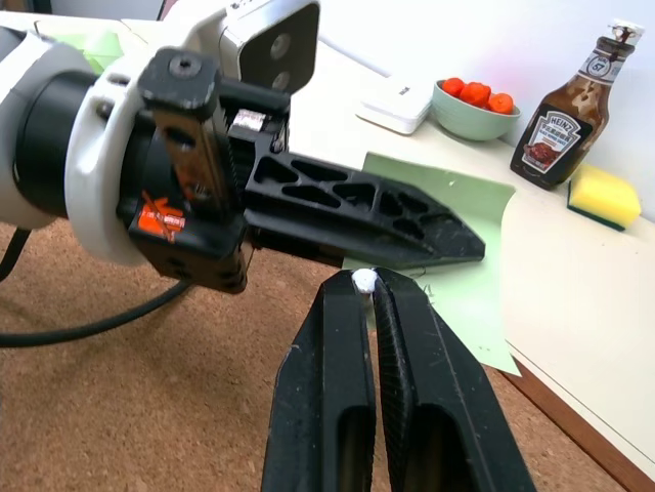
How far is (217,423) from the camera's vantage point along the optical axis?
0.173 m

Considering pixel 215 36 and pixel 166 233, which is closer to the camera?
pixel 166 233

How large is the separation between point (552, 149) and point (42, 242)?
1.715ft

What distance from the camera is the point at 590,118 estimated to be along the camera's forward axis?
1.483 feet

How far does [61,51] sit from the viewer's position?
12.3cm

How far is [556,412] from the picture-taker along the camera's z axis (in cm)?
22.0

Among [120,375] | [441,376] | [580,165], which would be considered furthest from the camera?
[580,165]

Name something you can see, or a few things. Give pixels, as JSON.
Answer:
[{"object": "white-headed pushpin", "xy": [362, 279]}]

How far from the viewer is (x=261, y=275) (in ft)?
0.822

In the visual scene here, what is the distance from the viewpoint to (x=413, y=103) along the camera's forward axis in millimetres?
557

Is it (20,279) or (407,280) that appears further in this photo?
(20,279)

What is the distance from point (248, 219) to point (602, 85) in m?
0.500

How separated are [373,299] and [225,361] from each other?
0.127m

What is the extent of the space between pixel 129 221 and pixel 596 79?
52.4cm

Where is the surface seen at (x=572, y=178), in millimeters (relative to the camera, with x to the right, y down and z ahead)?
(326, -89, 514)

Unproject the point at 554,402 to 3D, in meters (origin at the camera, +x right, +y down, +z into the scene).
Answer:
(0.132, 0.087, 0.224)

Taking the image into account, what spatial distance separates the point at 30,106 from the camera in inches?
4.41

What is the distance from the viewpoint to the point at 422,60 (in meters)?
0.678
